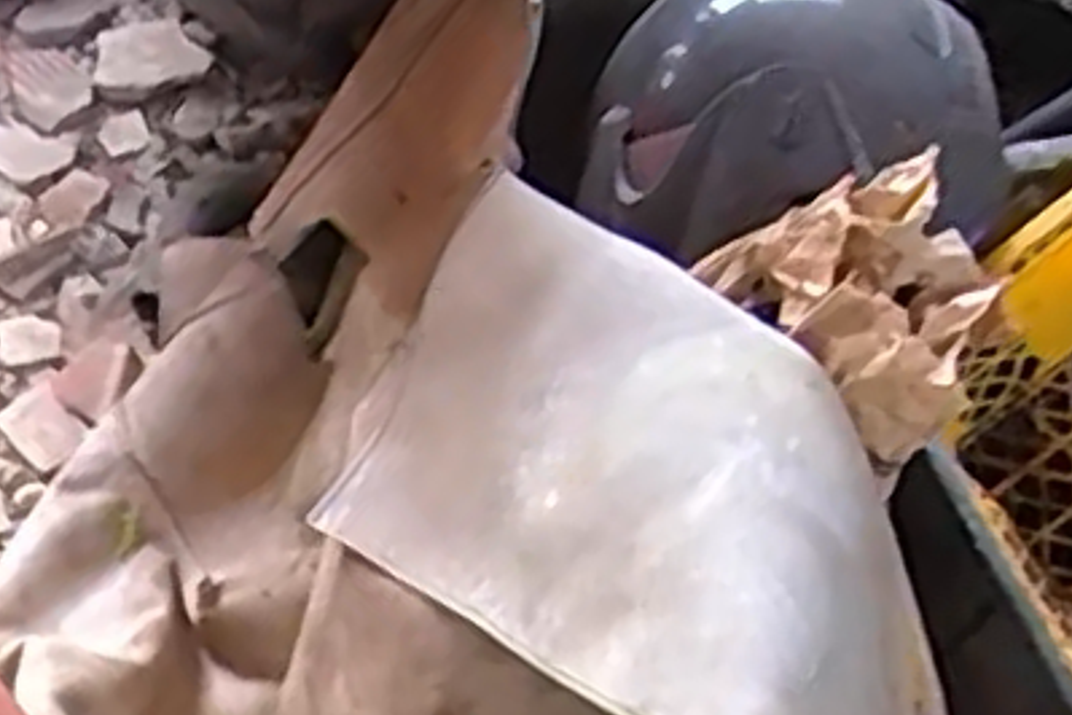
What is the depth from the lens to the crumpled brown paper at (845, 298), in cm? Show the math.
Opposite edges: (760, 227), (945, 431)
True size parallel to the image plane ≈ 13.7 cm
Size in pixels = sqrt((945 - 760)^2 + (431 - 227)^2) = 275 px
Focal length ≈ 1540 px
Depth = focal length * true size / size in pixels = 1540 * 13.7 / 275 = 76.7 cm
